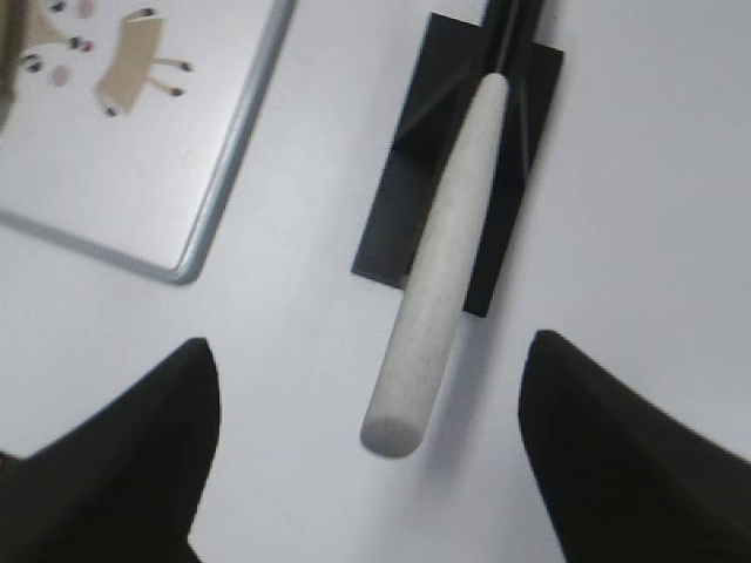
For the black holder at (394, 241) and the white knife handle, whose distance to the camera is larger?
the black holder
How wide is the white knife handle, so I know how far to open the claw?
1.8 cm
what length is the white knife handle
12.7 cm
